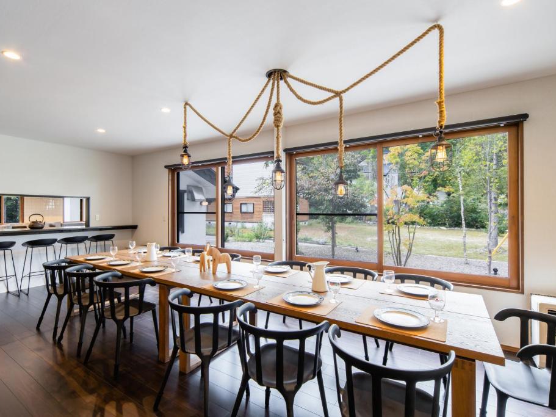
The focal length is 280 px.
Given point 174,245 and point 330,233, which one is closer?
point 330,233

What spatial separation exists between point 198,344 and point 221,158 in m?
3.56

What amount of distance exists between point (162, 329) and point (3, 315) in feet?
8.67

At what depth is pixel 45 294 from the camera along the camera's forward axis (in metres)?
4.32

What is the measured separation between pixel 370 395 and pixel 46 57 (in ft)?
10.9

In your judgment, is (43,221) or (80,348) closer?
(80,348)

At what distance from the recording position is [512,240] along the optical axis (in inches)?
113

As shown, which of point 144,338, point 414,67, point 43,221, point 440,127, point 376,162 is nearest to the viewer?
point 440,127

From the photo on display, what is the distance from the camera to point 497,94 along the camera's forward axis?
2.84 metres

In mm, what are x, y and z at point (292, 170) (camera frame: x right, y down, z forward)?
(203, -573, 4209)

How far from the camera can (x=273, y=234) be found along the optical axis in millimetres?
4344

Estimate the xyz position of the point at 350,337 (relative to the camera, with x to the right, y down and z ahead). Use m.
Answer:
(0.77, 1.38, 3.02)

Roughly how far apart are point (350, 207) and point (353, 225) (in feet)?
0.80

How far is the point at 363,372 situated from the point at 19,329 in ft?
12.0

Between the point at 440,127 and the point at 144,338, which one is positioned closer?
the point at 440,127

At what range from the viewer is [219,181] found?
16.7 ft

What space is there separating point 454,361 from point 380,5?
1961 mm

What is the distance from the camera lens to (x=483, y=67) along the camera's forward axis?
2481mm

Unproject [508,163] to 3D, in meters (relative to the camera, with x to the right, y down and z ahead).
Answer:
(2.32, -0.46, 2.90)

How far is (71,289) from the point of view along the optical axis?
2.76 m

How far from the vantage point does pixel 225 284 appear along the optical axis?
2265mm

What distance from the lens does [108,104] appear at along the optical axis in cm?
320

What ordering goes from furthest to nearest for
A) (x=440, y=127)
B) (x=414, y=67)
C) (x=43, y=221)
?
(x=43, y=221)
(x=414, y=67)
(x=440, y=127)
